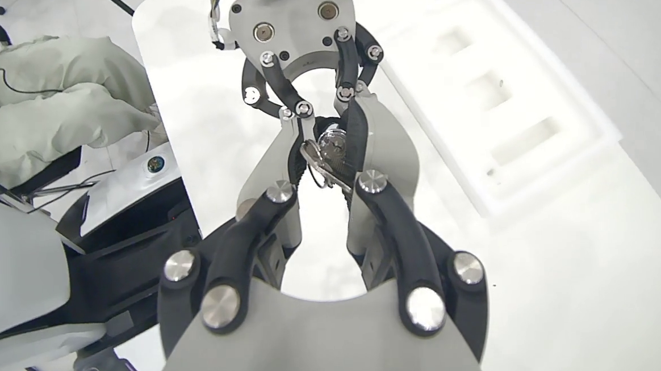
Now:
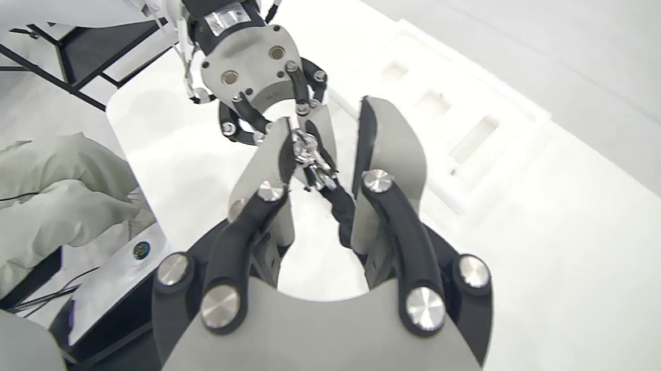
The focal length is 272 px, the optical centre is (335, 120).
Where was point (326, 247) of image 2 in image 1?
[335, 214]
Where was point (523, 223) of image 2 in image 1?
[549, 243]
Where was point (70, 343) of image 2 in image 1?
[81, 234]
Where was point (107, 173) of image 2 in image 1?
[130, 82]
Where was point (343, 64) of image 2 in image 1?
[394, 19]
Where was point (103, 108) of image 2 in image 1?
[131, 14]
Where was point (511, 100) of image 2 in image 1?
[581, 107]
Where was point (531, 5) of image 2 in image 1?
out of view
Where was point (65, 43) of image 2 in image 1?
out of view
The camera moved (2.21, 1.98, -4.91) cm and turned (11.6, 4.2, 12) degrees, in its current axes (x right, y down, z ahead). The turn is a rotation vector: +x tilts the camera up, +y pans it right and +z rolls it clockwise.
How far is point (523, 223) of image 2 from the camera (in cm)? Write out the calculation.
In image 1: (549, 243)
Lens distortion: too large to triangulate
Estimated depth ≈ 37.3 cm
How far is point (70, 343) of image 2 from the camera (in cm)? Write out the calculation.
In image 1: (81, 234)
Lens distortion: too large to triangulate
Estimated depth ≈ 63.5 cm
